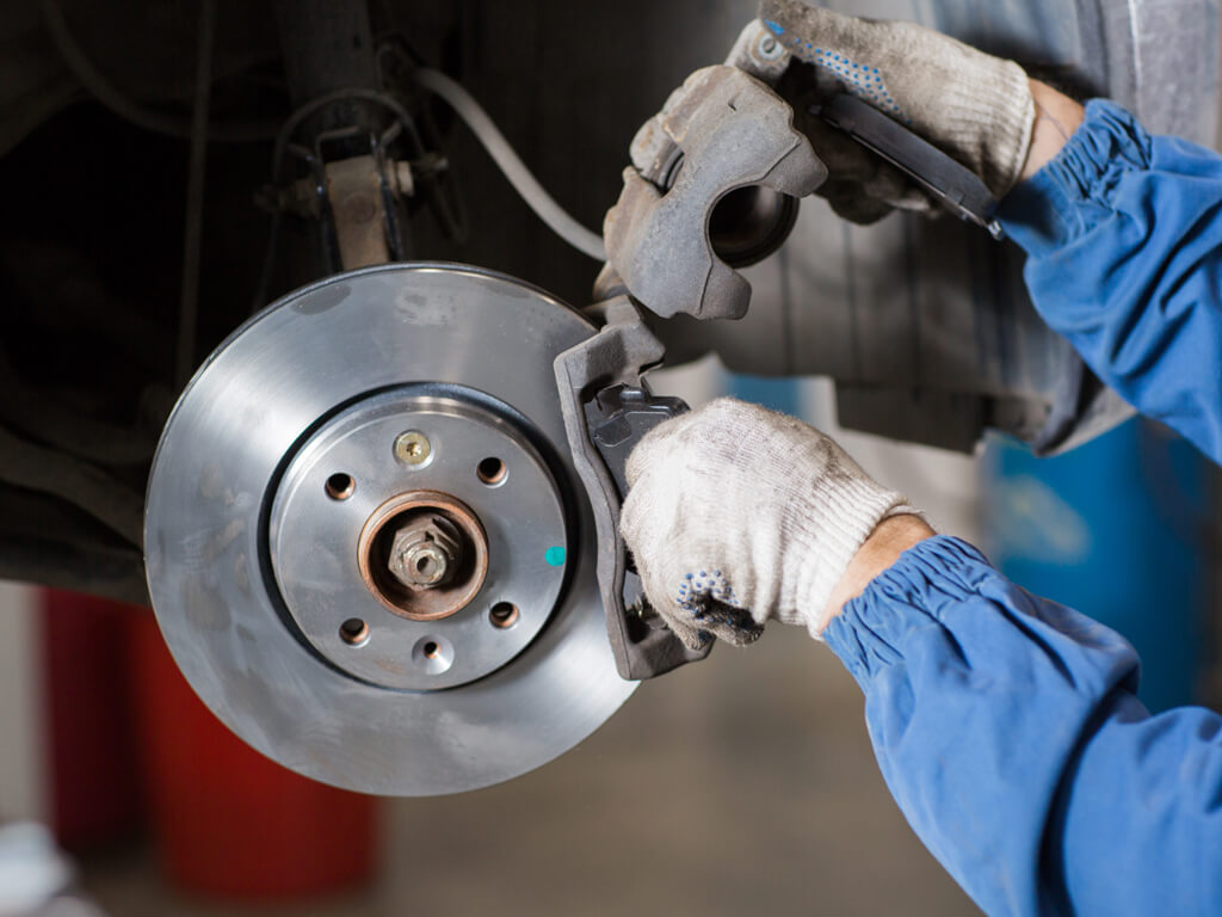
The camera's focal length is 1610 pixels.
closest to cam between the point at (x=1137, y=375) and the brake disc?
I'd say the brake disc.
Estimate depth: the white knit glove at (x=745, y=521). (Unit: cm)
Estimated at 77.5 cm.
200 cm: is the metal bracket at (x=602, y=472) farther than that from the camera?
No
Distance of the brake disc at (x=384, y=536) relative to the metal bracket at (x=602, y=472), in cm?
Around 10.9 cm, point to point.
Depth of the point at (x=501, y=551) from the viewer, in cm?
78.5 cm, roughly.
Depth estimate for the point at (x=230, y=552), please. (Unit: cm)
It's about 78.7 cm away.
